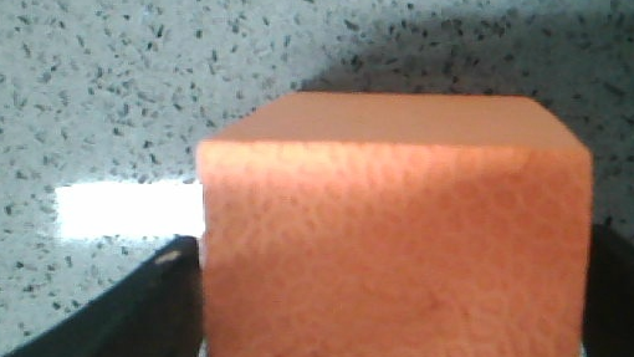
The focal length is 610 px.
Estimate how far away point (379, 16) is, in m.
0.15
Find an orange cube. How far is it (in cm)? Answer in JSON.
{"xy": [395, 239], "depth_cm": 9.4}
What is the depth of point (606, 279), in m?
0.10
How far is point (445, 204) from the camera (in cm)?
9.3
